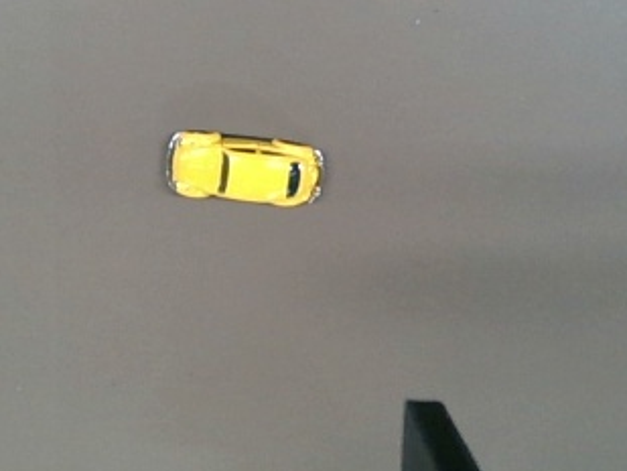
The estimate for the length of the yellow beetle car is 11.2 centimeters.
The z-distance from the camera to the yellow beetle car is 55.5 centimeters.
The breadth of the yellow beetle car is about 4.5 centimeters.
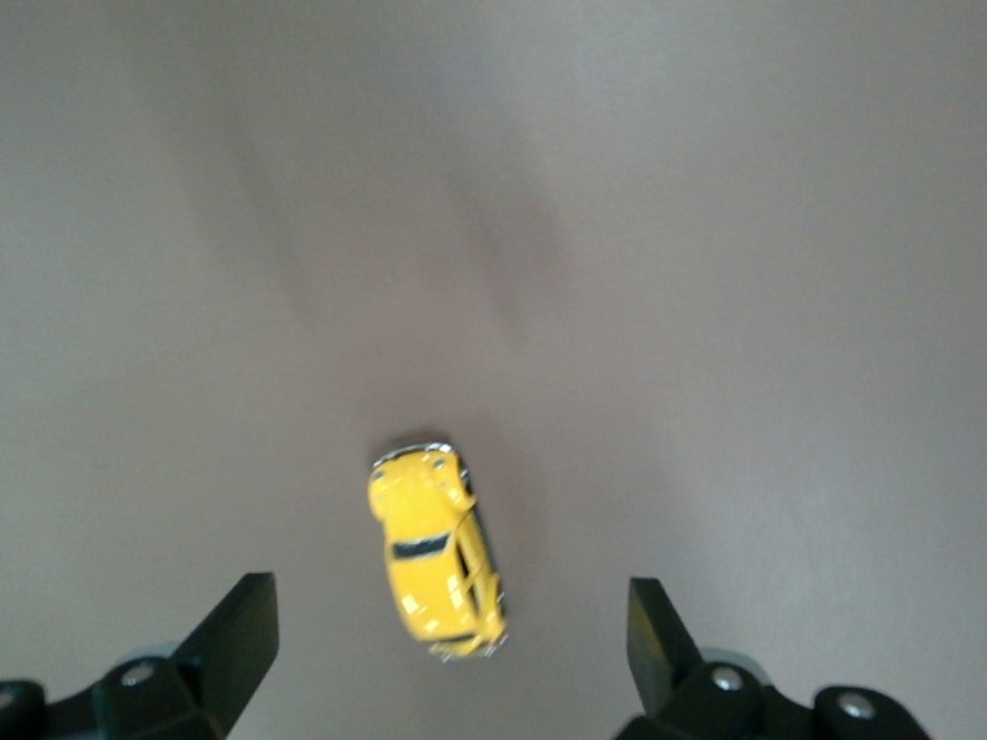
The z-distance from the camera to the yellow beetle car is 27.3 centimeters.
